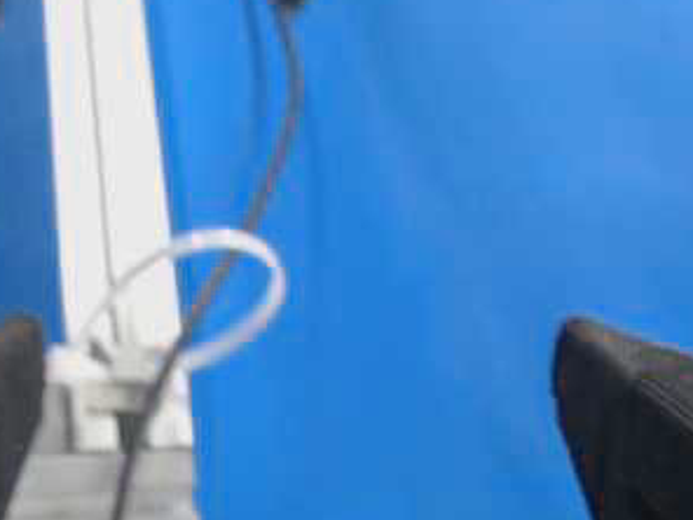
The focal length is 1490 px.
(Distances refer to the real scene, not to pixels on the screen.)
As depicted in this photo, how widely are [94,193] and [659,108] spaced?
206mm

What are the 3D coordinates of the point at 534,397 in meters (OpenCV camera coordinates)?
(0.053, 0.039, 0.421)

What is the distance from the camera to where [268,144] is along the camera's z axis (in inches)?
18.59

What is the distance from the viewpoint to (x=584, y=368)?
14.4 centimetres

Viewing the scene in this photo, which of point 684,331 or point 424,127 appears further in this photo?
point 424,127

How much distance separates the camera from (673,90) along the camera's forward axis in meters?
0.522

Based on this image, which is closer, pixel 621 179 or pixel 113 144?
pixel 113 144

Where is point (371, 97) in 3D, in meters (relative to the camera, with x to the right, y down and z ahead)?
(0.008, -0.054, 0.495)

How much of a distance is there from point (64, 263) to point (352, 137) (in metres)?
0.124

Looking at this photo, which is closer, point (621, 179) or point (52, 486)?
point (52, 486)

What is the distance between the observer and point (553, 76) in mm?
518

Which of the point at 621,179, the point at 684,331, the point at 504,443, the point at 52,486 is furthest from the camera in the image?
the point at 621,179

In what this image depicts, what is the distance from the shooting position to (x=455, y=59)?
0.515 m

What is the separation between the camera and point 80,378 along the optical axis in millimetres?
358

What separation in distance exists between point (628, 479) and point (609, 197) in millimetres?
356

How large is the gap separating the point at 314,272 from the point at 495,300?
0.054 meters

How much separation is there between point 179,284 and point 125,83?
6.4 centimetres

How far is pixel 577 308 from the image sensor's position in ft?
1.464

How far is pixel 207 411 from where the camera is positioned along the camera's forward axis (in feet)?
1.308

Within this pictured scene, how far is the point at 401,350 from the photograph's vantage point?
0.424 metres

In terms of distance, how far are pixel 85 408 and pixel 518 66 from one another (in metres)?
0.226

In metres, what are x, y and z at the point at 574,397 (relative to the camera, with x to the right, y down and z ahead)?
(0.023, 0.014, 0.148)

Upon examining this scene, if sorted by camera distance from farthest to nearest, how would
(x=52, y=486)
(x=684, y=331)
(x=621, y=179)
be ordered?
(x=621, y=179) → (x=684, y=331) → (x=52, y=486)
